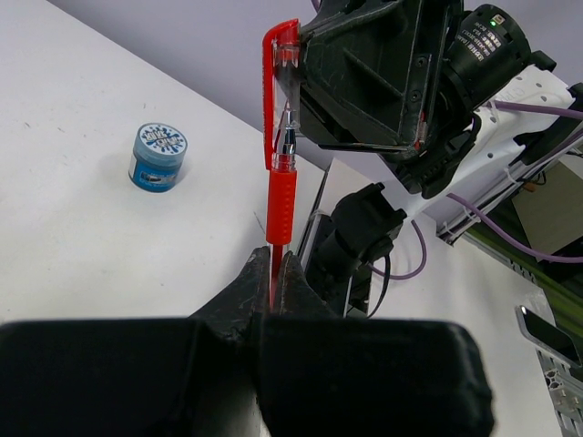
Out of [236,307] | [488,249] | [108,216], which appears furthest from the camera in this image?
[488,249]

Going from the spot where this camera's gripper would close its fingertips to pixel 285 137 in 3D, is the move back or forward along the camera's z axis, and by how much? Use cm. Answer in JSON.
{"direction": "back", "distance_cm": 2.3}

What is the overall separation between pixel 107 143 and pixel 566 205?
11.433ft

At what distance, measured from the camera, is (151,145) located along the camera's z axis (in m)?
0.446

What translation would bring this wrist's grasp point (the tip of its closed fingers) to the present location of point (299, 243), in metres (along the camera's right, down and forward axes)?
(0.018, 0.018, 0.416)

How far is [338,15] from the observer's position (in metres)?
0.168

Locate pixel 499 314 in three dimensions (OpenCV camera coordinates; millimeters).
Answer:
(411, 183, 701)

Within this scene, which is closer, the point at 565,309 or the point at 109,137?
the point at 109,137

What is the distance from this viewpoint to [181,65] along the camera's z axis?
2.317 feet

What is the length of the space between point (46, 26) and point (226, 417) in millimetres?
774

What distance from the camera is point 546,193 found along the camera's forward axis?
3167 mm

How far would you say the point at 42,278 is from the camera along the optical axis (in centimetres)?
35.5

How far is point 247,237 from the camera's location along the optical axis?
20.49 inches

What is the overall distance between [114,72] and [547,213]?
11.481 ft

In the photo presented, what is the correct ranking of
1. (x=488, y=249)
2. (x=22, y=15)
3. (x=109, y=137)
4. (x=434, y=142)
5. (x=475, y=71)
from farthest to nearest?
(x=488, y=249) > (x=22, y=15) > (x=109, y=137) > (x=434, y=142) > (x=475, y=71)

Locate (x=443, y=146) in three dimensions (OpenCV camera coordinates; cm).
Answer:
(12.8, -6.4, 30.1)

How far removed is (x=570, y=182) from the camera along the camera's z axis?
2.982m

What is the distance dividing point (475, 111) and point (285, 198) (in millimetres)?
302

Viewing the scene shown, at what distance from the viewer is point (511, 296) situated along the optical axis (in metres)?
0.770

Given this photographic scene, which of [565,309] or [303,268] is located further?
[565,309]

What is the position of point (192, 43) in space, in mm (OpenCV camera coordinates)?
(-188, -340, 675)

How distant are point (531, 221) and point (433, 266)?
3086mm

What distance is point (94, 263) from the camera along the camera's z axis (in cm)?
38.9

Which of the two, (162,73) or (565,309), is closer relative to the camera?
(162,73)

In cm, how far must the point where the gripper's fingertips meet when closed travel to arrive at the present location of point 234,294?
5.4

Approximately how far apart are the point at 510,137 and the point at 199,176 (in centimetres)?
42.8

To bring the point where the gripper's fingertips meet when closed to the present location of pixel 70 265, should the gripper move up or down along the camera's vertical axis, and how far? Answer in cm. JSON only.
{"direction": "down", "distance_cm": 3.0}
